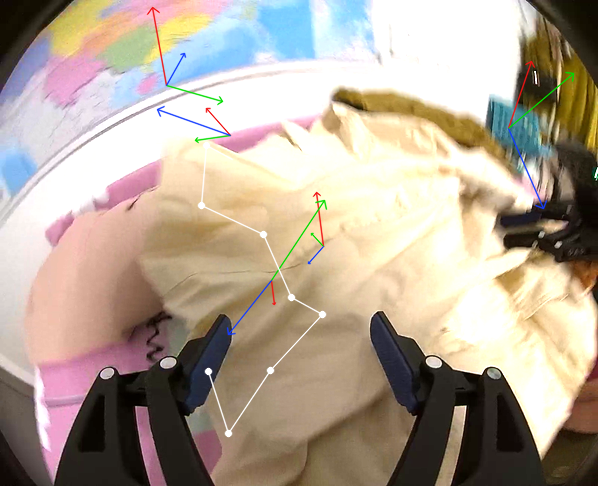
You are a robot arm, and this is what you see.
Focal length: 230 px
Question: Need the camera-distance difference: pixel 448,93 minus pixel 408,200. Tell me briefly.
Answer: Looks like 8.3 inches.

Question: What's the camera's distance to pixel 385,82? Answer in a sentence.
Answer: The camera is 14.0 inches from pixel 385,82.

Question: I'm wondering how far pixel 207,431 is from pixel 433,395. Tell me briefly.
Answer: Approximately 6.3 inches.

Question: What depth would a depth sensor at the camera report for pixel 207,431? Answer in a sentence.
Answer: I'd say 5.0 inches.

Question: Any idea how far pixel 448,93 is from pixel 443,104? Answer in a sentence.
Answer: I get 1.6 inches.

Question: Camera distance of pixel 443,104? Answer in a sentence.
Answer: Pixel 443,104 sits about 17.0 inches away.

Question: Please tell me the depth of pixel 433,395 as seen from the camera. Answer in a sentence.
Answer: Its depth is about 2.0 inches.

